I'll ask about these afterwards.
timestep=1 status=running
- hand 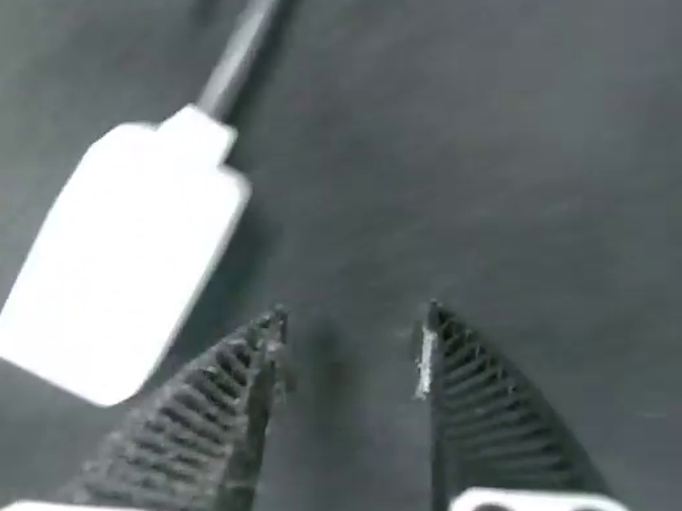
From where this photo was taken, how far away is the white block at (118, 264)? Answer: roughly 0.118 meters
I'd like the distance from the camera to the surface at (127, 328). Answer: roughly 0.120 meters
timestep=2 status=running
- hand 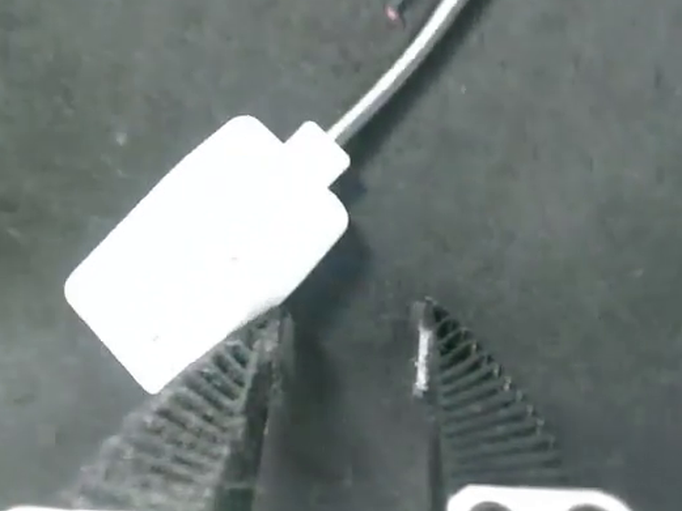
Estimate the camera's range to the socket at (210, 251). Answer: roughly 0.118 meters
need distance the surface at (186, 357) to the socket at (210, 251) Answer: roughly 0.021 meters
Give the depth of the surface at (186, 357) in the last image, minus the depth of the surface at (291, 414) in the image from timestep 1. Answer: -0.028 meters
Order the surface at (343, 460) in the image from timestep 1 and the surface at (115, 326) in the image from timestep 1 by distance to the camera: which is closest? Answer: the surface at (115, 326) in the image from timestep 1
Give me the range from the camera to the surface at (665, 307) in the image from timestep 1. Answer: roughly 0.135 meters
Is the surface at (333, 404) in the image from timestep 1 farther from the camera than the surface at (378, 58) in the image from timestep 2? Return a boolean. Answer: true
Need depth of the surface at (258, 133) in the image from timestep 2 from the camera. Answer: roughly 0.116 meters
